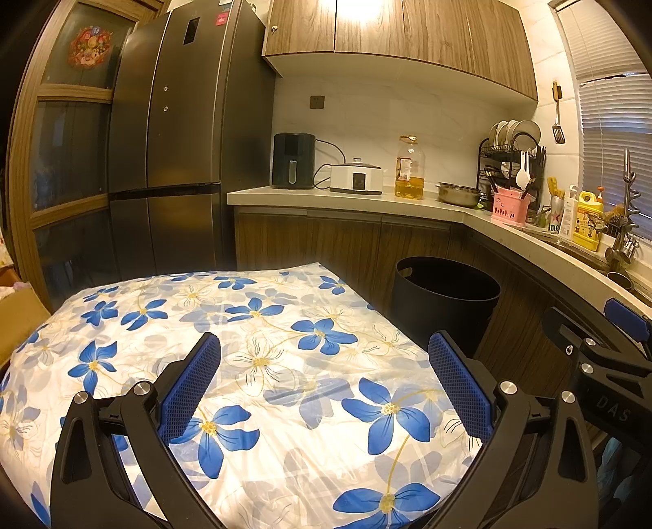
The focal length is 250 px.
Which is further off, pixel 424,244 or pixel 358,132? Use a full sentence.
Comparing how far pixel 424,244 and pixel 358,132 are from the camera, the farther is pixel 358,132.

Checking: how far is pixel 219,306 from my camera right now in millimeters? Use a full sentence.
The distance from the camera to pixel 219,306 comes out to 427 mm.

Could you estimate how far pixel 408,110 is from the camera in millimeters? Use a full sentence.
From where the picture was taken, pixel 408,110 is about 1248 mm away.

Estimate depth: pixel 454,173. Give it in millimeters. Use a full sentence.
Measured from the camera, pixel 454,173 is 1341 mm away.

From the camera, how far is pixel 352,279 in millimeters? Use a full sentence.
In this image, the depth of pixel 352,279 is roughly 1054 mm.

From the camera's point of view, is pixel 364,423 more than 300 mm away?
no

